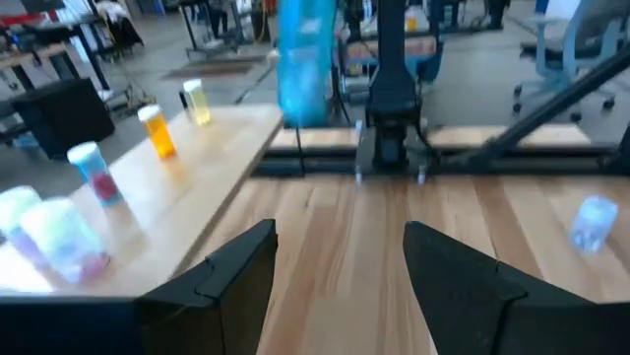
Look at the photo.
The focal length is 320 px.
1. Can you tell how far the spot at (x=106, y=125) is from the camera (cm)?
314.4 centimeters
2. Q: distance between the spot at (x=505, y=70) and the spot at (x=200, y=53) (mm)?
4418 millimeters
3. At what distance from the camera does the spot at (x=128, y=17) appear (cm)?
499.3 centimeters
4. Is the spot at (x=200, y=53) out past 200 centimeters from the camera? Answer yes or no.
Yes
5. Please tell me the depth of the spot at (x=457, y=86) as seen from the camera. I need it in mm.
3071 millimeters
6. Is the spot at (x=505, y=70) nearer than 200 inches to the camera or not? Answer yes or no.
Yes
